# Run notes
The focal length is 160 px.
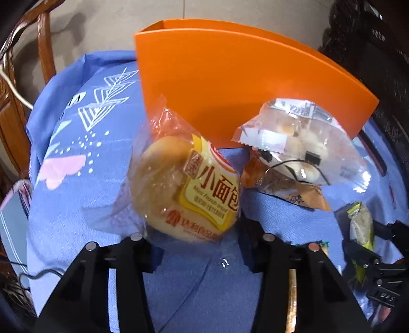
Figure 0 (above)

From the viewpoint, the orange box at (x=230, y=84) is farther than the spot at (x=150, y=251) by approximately 2 cm.
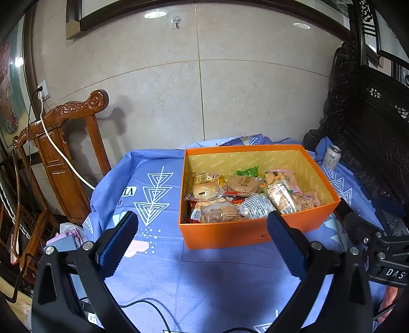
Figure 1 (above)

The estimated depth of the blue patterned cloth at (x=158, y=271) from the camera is 27 cm.
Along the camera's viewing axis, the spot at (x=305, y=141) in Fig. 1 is 50 cm out.
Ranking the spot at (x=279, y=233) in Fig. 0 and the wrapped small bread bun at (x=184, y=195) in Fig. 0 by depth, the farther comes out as the spot at (x=279, y=233) in Fig. 0.
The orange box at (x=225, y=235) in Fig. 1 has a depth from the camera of 26 cm.
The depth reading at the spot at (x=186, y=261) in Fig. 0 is 11 cm.
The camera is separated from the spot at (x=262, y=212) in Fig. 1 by 27 cm.
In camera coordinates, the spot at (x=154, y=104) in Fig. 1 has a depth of 47 cm.
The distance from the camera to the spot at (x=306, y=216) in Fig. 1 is 24 cm.
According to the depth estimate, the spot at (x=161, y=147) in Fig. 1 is 58 cm from the camera.
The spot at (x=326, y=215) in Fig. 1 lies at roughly 26 cm from the camera.
